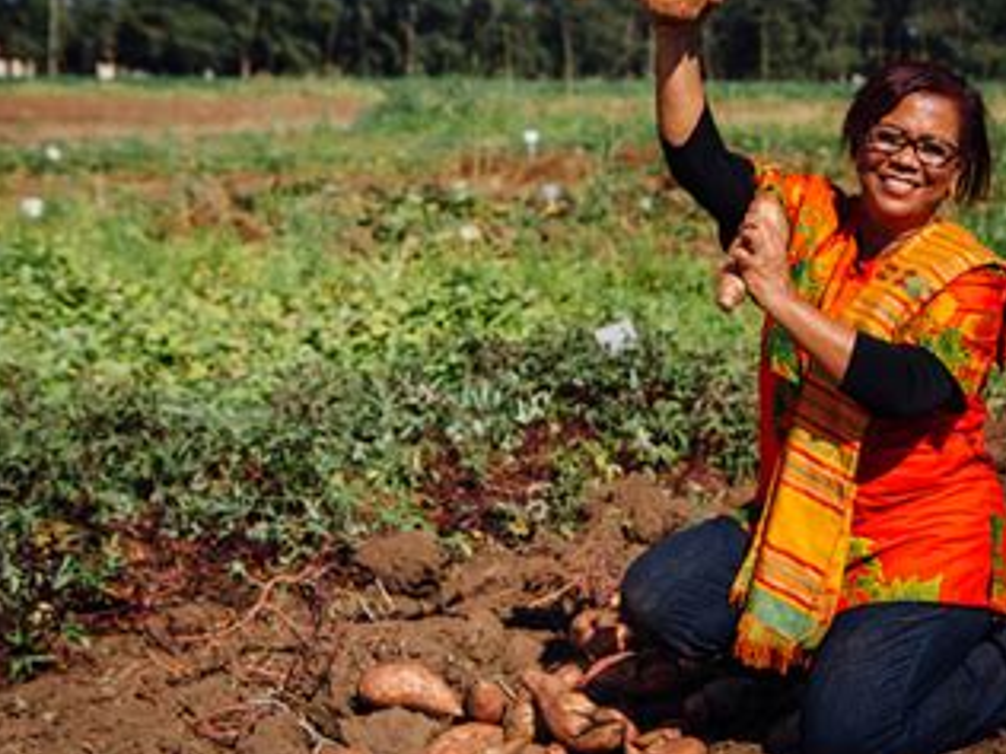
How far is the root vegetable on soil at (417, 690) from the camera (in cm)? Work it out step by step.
Edge pixels: (357, 683), (461, 699)
Physical size: about 20.4 cm
Size in pixels = sqrt((461 - 357)^2 + (699 - 683)^2) = 105 px
Focal length: about 1280 px
Depth = focal length * physical size / size in pixels = 1280 * 20.4 / 105 = 248.7 cm
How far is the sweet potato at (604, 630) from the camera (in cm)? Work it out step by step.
Edge pixels: (568, 633), (631, 633)
Physical size: about 13.1 cm
Size in pixels = 631 - 568 = 63 px
Depth = focal length * physical size / size in pixels = 1280 * 13.1 / 63 = 266.2 cm
